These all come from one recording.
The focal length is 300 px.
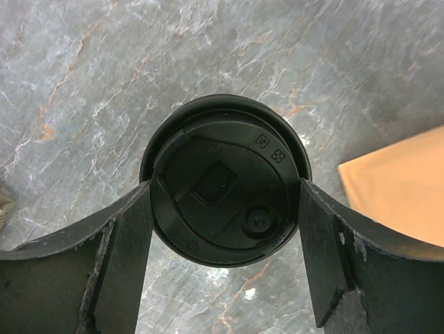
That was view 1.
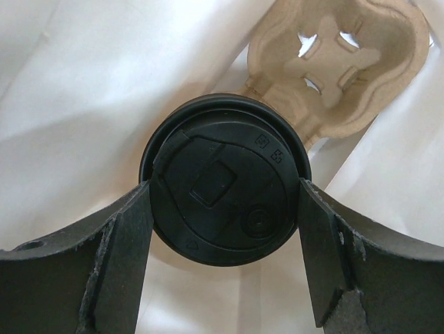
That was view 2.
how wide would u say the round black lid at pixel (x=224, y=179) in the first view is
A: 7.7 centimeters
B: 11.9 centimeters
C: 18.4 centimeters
A

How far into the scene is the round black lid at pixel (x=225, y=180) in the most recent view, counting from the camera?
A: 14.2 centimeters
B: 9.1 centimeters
A

